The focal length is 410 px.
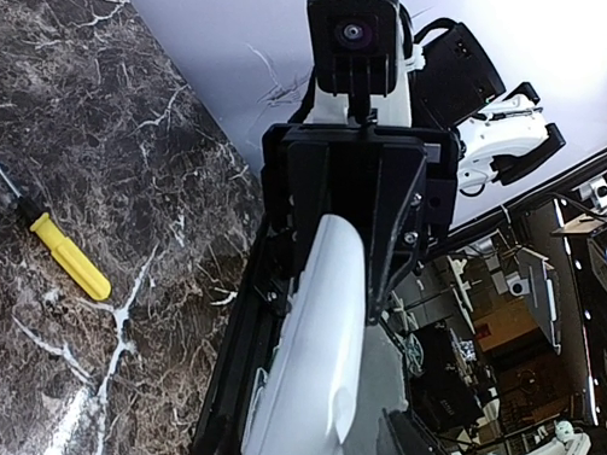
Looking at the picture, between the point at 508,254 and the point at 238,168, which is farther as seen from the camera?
the point at 508,254

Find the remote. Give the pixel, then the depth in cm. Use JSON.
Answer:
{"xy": [321, 332], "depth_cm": 9.4}

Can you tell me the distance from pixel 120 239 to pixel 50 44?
0.231 m

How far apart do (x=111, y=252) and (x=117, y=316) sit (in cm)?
5.9

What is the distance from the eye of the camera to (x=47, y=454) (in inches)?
7.89

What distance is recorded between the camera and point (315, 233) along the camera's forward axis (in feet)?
0.530

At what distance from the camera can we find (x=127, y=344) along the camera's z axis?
1.007 feet

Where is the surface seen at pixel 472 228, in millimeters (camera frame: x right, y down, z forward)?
(335, 4, 776)

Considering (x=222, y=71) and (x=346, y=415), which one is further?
(x=222, y=71)

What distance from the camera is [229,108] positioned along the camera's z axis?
711 millimetres

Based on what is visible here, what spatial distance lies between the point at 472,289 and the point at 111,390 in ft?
14.179

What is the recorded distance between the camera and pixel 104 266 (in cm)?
32.4

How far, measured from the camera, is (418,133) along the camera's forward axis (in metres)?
0.198

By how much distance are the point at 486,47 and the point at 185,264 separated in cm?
59.3

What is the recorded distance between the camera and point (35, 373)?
222 mm

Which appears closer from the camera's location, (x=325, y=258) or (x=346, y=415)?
(x=346, y=415)

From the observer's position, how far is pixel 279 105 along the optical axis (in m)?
0.705

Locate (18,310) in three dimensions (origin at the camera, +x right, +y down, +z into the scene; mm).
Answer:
(-193, 58, 231)
